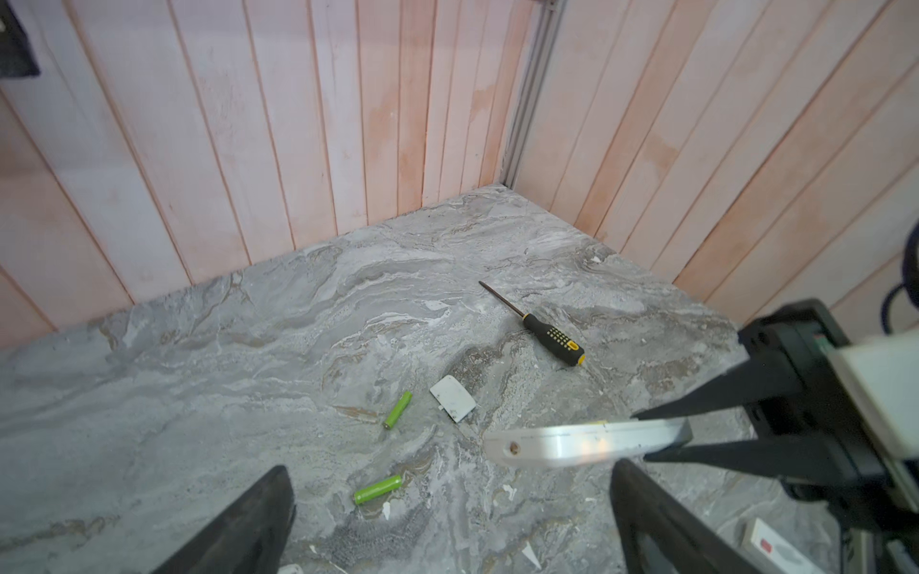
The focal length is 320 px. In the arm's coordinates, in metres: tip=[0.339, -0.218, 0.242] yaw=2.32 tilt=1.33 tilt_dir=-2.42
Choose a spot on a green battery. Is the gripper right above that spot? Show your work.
Green battery: at (368, 493)
Spot straight below the gripper: below the picture
Error right in the picture ≈ -0.049 m
Error up in the picture ≈ 0.073 m
Picture right, in the arm's axes = (cos(yaw), sin(yaw)) = (cos(2.32), sin(2.32)) = (-0.681, 0.732)
Picture up, in the arm's axes = (-sin(yaw), cos(yaw)) = (-0.732, -0.681)
Move = error right × picture right + error up × picture up = -0.049 × (-0.681, 0.732) + 0.073 × (-0.732, -0.681) = (-0.020, -0.086) m
New position = tip + move = (0.339, -0.218) + (-0.020, -0.086) = (0.319, -0.304) m
Length of the move = √((-0.020)² + (-0.086)²) = 0.088 m
Lined up (within 0.02 m)? 0.088 ≥ 0.02, so no
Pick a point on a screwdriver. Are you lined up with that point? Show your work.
Screwdriver: at (556, 341)
Spot straight below the gripper: below the picture
Error right in the picture ≈ 0.169 m
Error up in the picture ≈ 0.250 m
Picture right, in the arm's axes = (cos(yaw), sin(yaw)) = (cos(2.32), sin(2.32)) = (-0.681, 0.732)
Picture up, in the arm's axes = (-sin(yaw), cos(yaw)) = (-0.732, -0.681)
Move = error right × picture right + error up × picture up = 0.169 × (-0.681, 0.732) + 0.250 × (-0.732, -0.681) = (-0.298, -0.047) m
New position = tip + move = (0.339, -0.218) + (-0.298, -0.047) = (0.041, -0.265) m
Length of the move = √((-0.298)² + (-0.047)²) = 0.302 m
Lined up (within 0.02 m)? 0.302 ≥ 0.02, so no
